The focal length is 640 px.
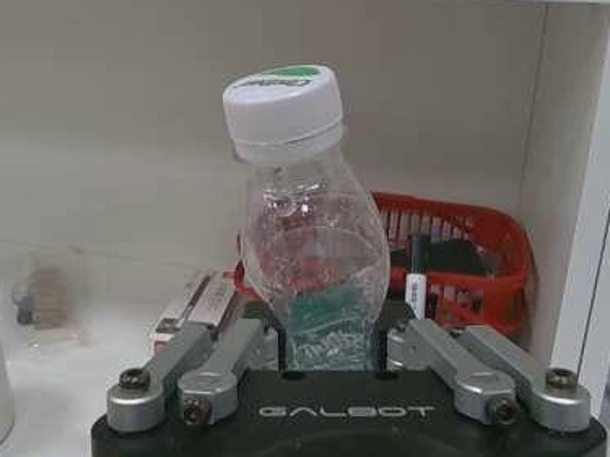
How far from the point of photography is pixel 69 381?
0.546 meters

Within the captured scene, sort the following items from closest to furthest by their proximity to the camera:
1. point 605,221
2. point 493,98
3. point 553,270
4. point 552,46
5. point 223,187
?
point 605,221 < point 553,270 < point 552,46 < point 493,98 < point 223,187

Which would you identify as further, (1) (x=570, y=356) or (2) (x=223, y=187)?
(2) (x=223, y=187)

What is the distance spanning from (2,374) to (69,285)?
229 mm

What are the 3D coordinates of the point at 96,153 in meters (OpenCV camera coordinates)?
(-0.240, -0.086, 0.723)

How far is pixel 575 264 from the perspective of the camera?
42.0 cm

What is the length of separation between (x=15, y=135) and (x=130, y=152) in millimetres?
148

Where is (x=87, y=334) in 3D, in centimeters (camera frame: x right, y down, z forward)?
(-20.8, 10.0, 61.3)

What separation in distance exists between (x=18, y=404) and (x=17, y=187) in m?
0.332

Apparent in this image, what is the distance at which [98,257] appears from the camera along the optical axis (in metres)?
0.763

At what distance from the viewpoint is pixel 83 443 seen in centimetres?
47.8

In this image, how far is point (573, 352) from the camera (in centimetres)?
44.3

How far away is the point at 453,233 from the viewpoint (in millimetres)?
668

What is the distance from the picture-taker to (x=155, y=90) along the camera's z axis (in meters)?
0.680

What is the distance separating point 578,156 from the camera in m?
0.418

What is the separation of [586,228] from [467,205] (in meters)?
0.246

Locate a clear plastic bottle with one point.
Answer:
(309, 231)

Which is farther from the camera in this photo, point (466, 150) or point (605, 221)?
point (466, 150)
